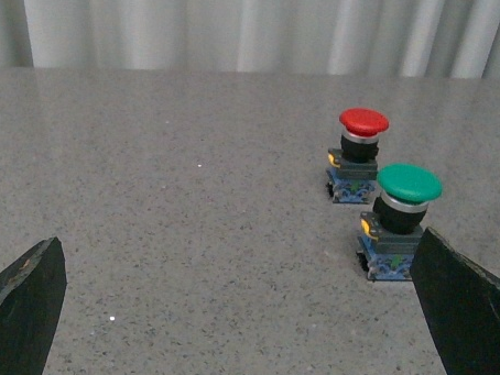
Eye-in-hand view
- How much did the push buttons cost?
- The photo doesn't show what the buttons cost, so I can't tell.
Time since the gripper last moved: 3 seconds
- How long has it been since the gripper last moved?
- 3 seconds
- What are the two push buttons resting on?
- A grey speckled surface
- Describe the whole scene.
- Two push buttons, one with a red cap and one with a green cap, stand on a grey speckled surface toward the right. Dark gripper fingers show at the lower left and lower right edges. A pale, panelled strip runs along the top of the view.
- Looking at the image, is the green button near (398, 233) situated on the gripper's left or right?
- Right, that's it.
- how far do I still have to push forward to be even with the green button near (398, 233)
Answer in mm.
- Something like 144 mm.
